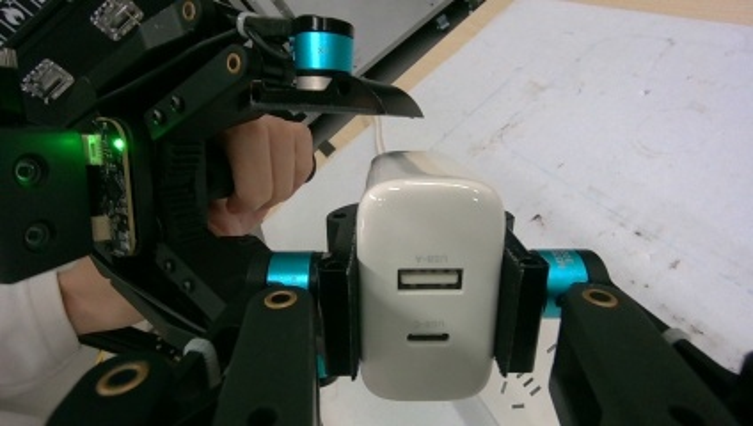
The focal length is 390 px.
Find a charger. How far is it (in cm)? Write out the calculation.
Position in the image: (430, 233)
Edges: (361, 276), (498, 276)
Apparent size = 498 - 361 = 137 px
True size ≈ 2.9 cm
Distance = focal length * true size / apparent size = 390 * 2.9 / 137 = 8.3 cm
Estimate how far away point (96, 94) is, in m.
0.132
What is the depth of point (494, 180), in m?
0.380
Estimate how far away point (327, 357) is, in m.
0.081
